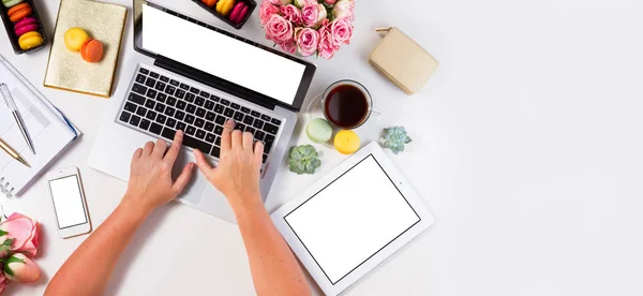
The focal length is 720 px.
The white smartphone — depth? Looks like 1.30 metres.
So how far away from us is the laptop keyboard in this picture? About 1.28 metres from the camera.
Give me the range from the camera to the saucer. About 1.32 metres from the camera.
Check whether the distance from the camera to pixel x=599, y=227 exceeds 0.64 metres. Yes or no? yes
